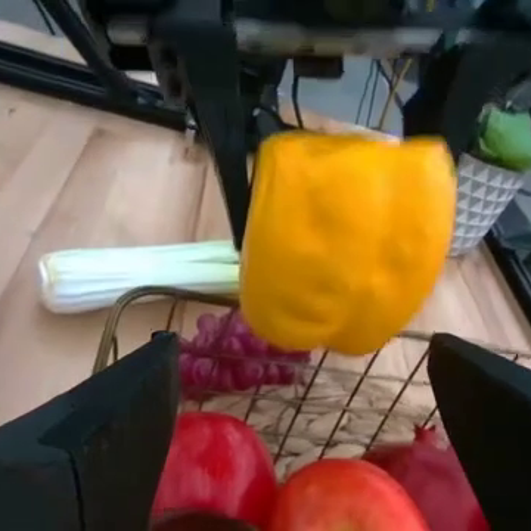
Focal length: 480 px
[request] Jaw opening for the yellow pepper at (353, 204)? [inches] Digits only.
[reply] 2.5
